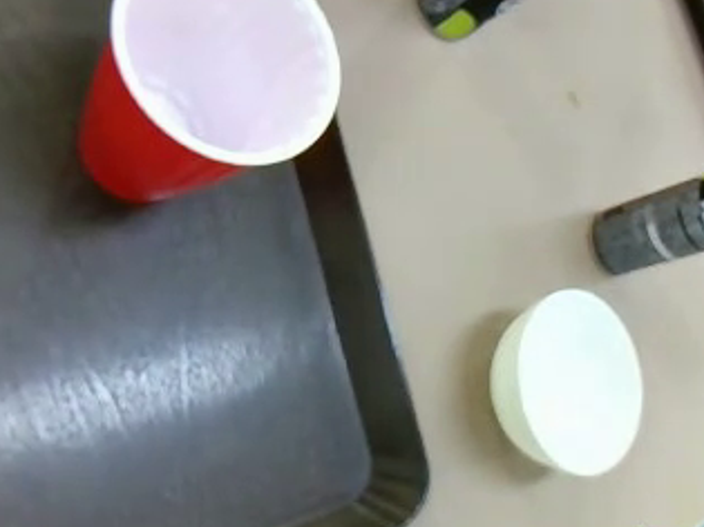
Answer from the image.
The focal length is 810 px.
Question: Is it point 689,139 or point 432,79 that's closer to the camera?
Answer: Point 432,79

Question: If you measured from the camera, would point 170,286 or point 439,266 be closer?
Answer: Point 170,286

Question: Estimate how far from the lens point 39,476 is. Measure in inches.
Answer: About 13.4 inches

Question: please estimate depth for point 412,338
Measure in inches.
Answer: About 19.1 inches

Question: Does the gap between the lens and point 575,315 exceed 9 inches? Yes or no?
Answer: Yes

